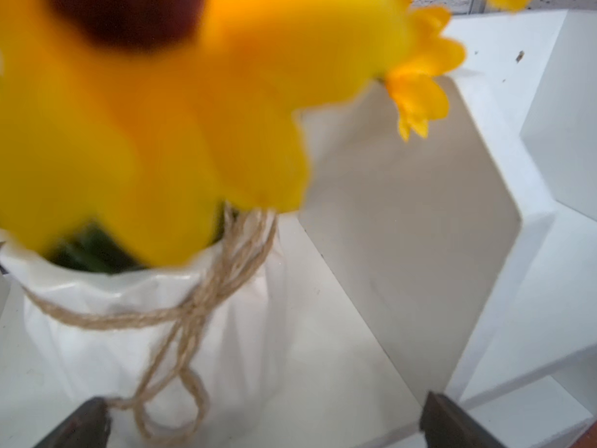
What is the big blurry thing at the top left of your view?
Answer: A yellow flower
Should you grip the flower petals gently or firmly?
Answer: Gently
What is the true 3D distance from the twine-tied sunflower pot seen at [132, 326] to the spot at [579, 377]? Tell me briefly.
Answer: Just about 36.3 centimeters.
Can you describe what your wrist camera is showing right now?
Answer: I see a white pot wrapped in pale material and tied with brown twine, holding yellow artificial-looking flowers, one of which is blurry and very close to me. It stands on a white shelf with a white upright divider to its right. Two dark gripper tips show at the bottom edge of the view.
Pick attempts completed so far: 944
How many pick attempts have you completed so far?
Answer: I have completed 944 pick attempts so far.
